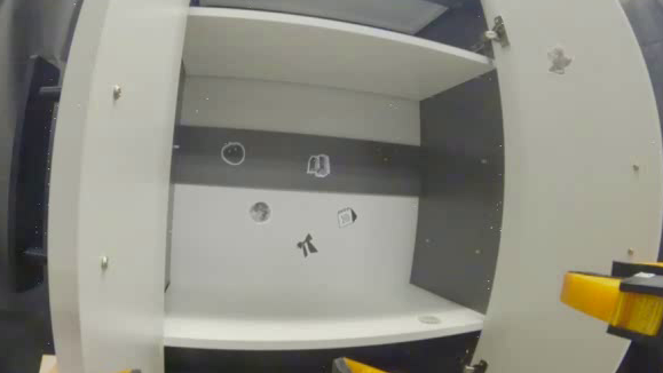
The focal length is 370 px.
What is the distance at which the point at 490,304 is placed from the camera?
493 mm

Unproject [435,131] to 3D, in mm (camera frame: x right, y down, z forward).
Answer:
(213, -122, 707)

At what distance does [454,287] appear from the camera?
0.59 m

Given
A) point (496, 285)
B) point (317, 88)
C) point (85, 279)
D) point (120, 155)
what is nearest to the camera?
point (85, 279)

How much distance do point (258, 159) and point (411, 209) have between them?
12.75 inches

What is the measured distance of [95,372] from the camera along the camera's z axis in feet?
0.40

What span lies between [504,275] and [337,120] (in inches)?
17.04

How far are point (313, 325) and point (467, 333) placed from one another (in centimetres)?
26.7

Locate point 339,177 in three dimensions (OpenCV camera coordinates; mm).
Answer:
(16, -18, 686)

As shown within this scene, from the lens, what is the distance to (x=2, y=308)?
69.7 centimetres

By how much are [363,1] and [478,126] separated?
36.4cm

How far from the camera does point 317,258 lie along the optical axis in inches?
26.13

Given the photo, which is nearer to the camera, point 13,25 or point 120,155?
point 120,155

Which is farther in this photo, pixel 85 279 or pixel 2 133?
pixel 2 133

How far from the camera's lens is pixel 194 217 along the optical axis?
1.976 feet

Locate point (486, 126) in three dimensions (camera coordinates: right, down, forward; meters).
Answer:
(0.265, -0.109, 0.570)

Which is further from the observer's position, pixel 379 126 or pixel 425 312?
pixel 379 126

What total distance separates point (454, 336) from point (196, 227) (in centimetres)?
50.1

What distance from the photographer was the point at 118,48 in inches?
5.87

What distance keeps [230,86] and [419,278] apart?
550mm

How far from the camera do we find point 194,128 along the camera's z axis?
2.013 feet

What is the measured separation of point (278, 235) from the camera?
2.115ft

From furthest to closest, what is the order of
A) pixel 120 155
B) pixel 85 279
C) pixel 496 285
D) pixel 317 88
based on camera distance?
pixel 317 88 > pixel 496 285 > pixel 120 155 > pixel 85 279
